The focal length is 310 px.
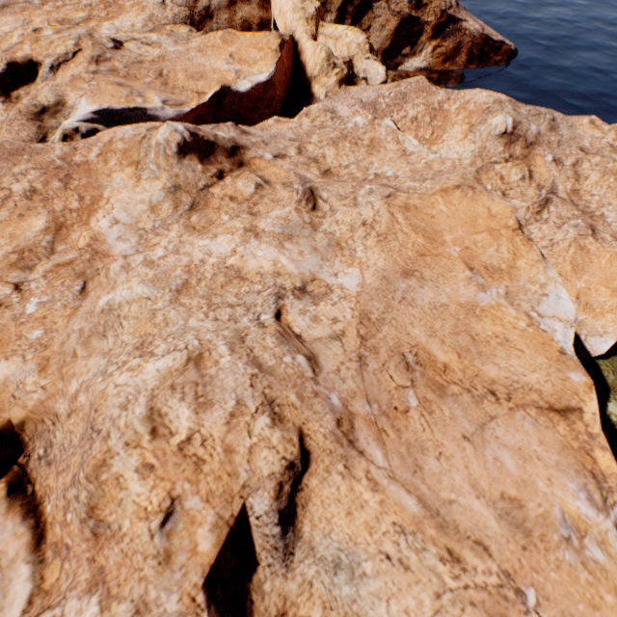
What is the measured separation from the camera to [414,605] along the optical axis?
28.4 ft

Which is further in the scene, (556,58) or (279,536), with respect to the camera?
(556,58)

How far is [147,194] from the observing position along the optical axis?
1895cm

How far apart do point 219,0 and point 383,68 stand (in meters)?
24.6

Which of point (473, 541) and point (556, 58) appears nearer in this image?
point (473, 541)

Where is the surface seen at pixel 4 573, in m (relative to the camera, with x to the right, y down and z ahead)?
(-9.20, 8.01, 9.34)

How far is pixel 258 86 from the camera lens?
98.3ft

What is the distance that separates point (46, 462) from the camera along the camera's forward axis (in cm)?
1134

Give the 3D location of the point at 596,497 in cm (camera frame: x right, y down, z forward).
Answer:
(977, 643, 1047)

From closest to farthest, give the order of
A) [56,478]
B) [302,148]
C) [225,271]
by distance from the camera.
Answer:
[56,478] < [225,271] < [302,148]

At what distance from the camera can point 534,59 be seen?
50.8 meters

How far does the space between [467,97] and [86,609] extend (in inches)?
1608

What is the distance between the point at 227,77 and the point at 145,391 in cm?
3253

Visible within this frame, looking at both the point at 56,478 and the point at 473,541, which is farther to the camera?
the point at 56,478

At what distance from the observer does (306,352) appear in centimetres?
1249

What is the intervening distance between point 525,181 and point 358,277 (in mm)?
22546

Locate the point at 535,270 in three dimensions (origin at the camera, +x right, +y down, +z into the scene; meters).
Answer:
(11.30, -1.90, 15.36)

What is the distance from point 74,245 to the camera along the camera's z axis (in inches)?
682

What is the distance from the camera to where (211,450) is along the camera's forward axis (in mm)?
10047

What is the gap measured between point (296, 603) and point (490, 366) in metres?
11.2

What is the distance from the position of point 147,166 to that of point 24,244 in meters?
8.19

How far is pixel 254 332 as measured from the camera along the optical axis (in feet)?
41.8

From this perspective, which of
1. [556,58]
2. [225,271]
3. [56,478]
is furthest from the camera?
[556,58]
